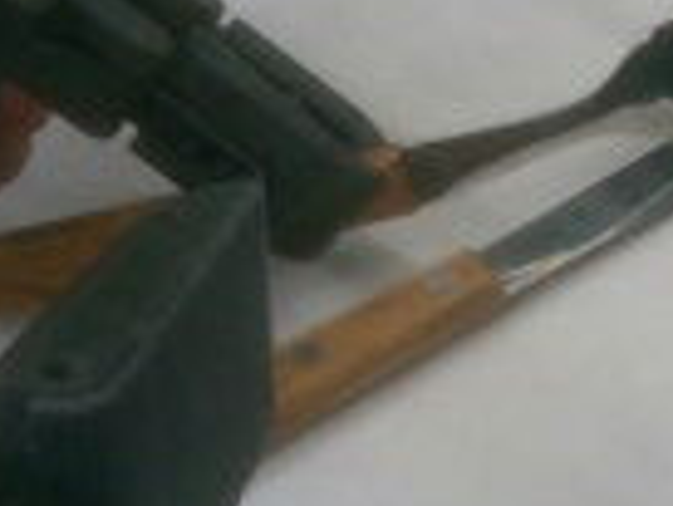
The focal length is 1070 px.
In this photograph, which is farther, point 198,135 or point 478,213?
point 478,213

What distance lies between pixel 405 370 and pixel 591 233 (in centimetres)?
4.4

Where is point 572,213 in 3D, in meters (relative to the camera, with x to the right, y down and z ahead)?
(0.047, -0.008, 0.207)

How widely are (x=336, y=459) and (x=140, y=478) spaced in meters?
0.121

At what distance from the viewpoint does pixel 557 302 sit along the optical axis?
199 mm

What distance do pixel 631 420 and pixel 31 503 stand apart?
128mm

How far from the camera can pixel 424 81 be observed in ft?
0.836

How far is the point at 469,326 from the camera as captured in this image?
196mm

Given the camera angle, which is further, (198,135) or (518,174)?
(518,174)

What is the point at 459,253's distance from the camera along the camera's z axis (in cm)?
20.0

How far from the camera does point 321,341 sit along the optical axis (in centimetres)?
19.4

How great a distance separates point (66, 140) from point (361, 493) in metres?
0.134

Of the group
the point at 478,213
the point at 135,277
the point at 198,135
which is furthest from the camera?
the point at 478,213

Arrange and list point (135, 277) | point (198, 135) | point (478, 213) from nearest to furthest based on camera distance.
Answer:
1. point (135, 277)
2. point (198, 135)
3. point (478, 213)

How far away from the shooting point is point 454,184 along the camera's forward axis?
206 millimetres

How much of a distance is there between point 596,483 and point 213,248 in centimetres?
10.7

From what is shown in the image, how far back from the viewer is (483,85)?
0.248 meters

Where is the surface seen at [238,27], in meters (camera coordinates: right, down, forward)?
(-0.018, -0.043, 0.204)

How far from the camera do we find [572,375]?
0.187 metres

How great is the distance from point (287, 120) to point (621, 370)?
7.3cm

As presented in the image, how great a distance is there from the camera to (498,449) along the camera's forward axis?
0.598 ft

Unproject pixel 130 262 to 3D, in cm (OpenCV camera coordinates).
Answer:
(-1.5, 0.1, 8.6)
